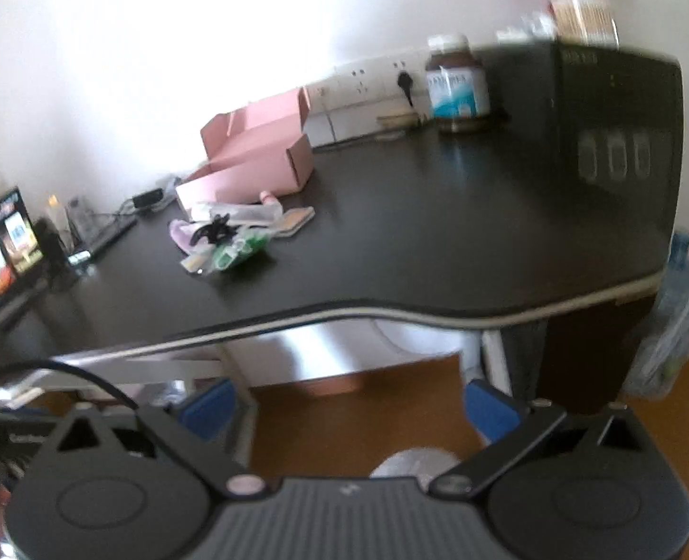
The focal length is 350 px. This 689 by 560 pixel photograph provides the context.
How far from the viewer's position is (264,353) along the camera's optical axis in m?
1.031

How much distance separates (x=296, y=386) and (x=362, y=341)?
0.267 meters

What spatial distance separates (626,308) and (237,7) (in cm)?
103.0

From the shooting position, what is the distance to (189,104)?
646 mm

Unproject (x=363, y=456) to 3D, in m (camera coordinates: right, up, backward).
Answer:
(0.051, -0.467, -0.857)

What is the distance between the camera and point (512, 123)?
0.477 meters

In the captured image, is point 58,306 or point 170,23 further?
point 170,23

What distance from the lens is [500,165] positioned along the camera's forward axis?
0.347 m

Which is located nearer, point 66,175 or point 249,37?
point 249,37

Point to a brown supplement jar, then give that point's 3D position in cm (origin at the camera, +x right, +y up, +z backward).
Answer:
(458, 88), at (17.1, 29.2, -46.0)

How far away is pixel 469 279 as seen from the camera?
7.68 inches

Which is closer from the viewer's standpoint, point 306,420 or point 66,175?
point 66,175

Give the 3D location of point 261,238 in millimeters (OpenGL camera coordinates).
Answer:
(-67, 34, -280)

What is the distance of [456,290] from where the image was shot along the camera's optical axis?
18.9 cm

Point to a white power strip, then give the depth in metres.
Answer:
(368,79), 0.620 metres

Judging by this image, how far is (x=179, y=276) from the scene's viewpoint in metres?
0.309

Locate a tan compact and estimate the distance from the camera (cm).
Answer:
[294, 221], 32.5 cm

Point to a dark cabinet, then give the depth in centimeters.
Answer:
(616, 130), 36.3 centimeters

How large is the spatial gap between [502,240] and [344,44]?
58.4 cm

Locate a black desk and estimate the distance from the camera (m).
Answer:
(416, 240), 0.248 m

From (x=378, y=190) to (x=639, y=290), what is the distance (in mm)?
262

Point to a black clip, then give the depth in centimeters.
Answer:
(214,231), 30.1 centimeters

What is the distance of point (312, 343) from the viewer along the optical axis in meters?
1.006
